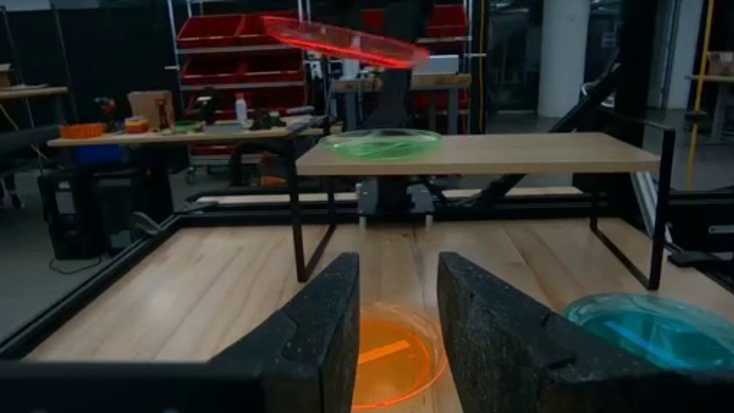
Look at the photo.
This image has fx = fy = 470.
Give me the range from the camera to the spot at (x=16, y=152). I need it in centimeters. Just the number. 357
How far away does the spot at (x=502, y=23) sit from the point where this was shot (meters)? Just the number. 4.40
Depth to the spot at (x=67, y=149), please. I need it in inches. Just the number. 122
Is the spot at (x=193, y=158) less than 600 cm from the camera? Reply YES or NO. YES.
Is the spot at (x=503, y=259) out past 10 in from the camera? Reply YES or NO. YES.
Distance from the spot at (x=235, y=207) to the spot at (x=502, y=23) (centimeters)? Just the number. 424
